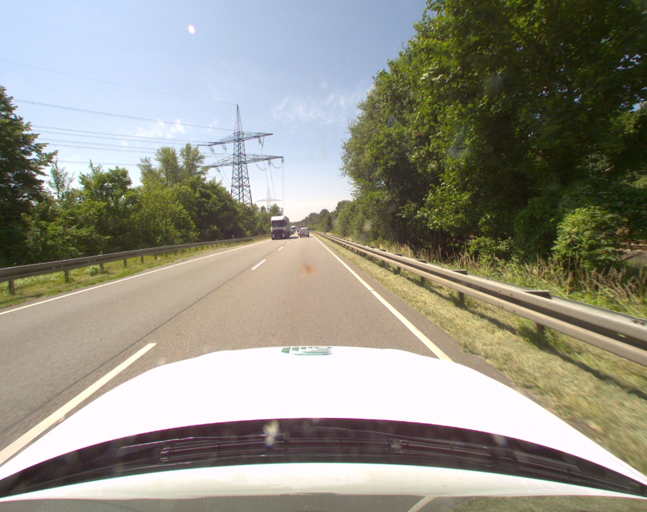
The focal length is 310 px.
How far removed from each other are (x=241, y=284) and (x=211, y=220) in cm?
4183

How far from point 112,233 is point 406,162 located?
913 inches

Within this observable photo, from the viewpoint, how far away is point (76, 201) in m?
23.2

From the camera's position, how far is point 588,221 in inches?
290

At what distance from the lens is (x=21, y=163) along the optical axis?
14829 mm

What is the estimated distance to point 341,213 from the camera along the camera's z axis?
42678 millimetres

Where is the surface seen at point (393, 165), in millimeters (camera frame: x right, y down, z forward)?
(3701, -4804, 16677)

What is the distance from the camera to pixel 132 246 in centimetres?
2421

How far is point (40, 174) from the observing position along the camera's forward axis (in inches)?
672

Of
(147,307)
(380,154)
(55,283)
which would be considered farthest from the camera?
(380,154)

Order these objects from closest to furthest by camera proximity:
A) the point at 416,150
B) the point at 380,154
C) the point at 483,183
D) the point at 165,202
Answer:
the point at 483,183 < the point at 416,150 < the point at 380,154 < the point at 165,202

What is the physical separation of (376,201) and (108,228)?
20786 mm

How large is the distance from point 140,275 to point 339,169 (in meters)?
16.2

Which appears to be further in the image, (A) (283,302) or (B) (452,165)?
(B) (452,165)

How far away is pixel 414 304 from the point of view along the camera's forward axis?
6.28m

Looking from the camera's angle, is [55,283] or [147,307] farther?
[55,283]

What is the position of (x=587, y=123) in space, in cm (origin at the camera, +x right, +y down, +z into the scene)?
(636, -319, 780)

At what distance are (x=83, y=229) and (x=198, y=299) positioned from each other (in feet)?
65.6

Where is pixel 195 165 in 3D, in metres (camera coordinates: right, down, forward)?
(-23.01, -15.91, 53.33)

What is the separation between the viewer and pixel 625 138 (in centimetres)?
867

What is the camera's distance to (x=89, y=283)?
909 centimetres

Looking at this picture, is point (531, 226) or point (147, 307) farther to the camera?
point (531, 226)

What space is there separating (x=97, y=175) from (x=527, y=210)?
92.2 feet
